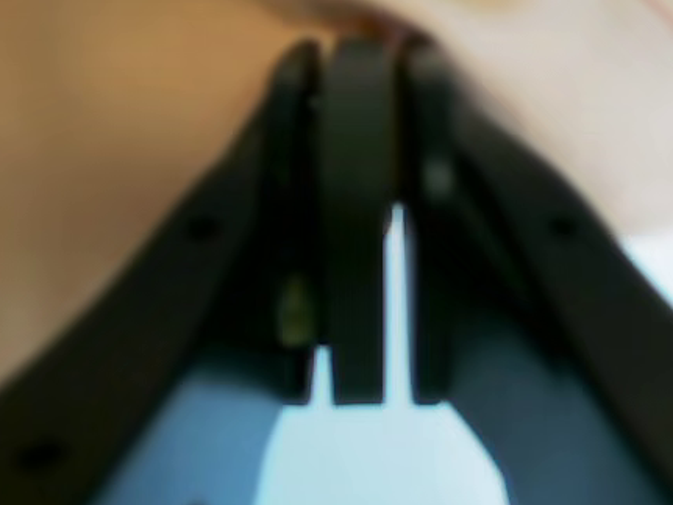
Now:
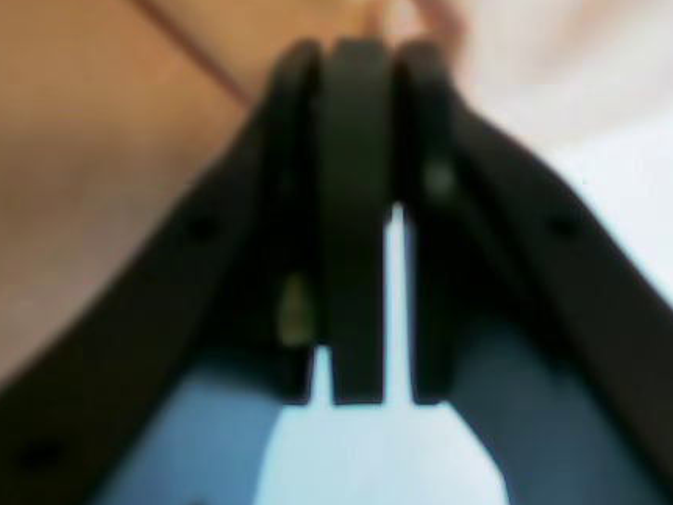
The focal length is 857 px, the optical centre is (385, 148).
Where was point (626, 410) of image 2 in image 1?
on the gripper
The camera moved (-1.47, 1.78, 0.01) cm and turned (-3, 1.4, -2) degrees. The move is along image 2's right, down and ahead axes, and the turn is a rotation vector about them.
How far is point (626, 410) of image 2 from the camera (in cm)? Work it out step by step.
In image 1: it moves with the camera, so can't triangulate
Depth by eye: about 6.2 cm
